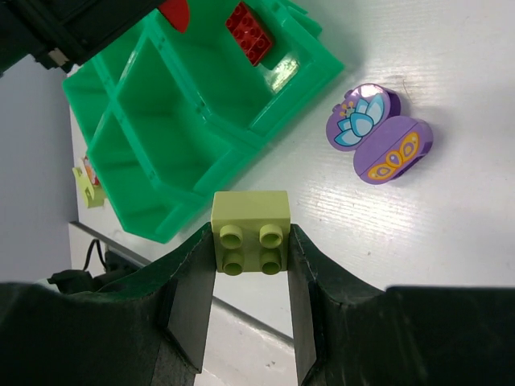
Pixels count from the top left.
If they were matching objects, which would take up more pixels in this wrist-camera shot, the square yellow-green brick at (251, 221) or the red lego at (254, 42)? the square yellow-green brick
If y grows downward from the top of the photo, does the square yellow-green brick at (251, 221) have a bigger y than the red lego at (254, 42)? yes
